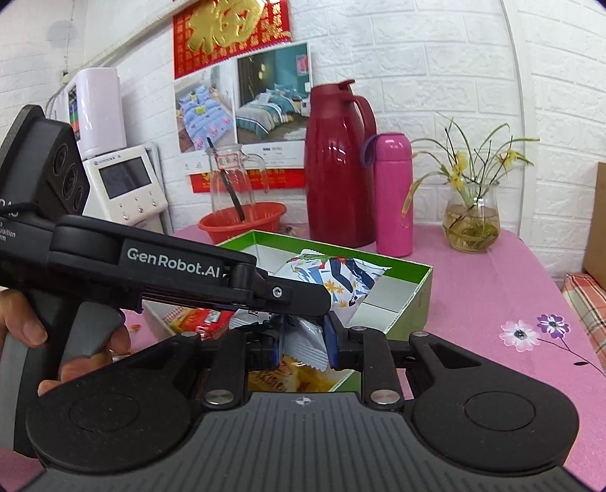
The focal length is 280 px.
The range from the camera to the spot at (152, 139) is 739 millimetres.
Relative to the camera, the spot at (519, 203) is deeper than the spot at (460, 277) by 99 millimetres.
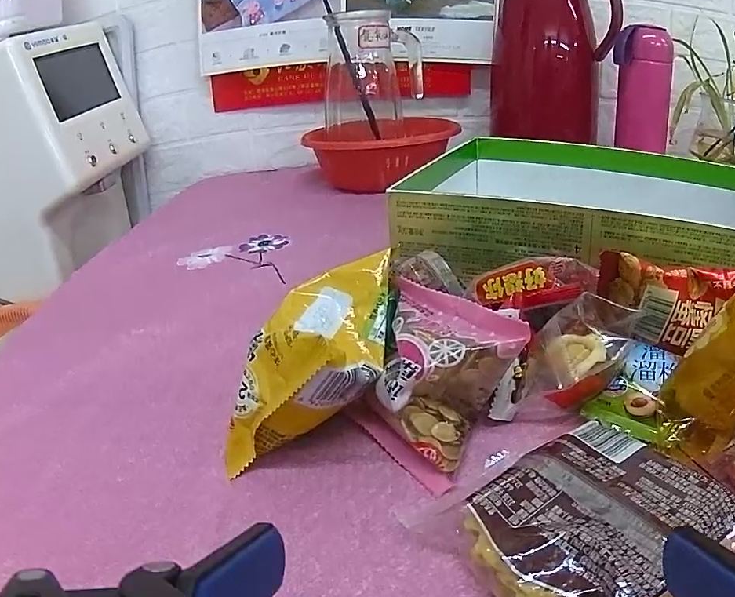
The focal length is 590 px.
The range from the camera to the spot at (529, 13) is 611 millimetres.
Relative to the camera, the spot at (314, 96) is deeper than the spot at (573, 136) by 117 millimetres.
